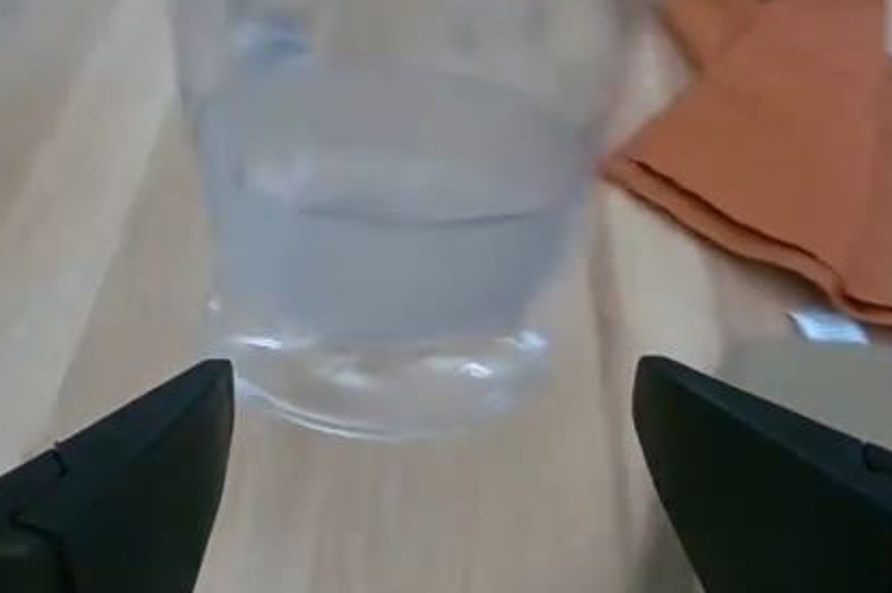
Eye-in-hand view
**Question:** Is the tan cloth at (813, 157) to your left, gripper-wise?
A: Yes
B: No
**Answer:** B: No

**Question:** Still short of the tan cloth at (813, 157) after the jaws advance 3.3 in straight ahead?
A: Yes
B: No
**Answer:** A: Yes

